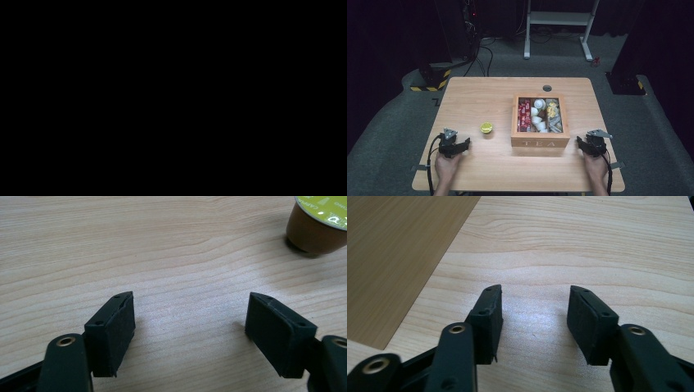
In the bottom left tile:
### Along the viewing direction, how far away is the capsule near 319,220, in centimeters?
Roughly 10.1 centimeters.

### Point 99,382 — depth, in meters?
Roughly 0.091 meters.

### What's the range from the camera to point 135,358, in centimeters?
Roughly 9.9 centimeters.

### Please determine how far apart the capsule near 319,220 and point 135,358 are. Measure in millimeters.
Roughly 131 millimeters.

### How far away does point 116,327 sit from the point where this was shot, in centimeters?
Roughly 7.2 centimeters.

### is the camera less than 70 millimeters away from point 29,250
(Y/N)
N.

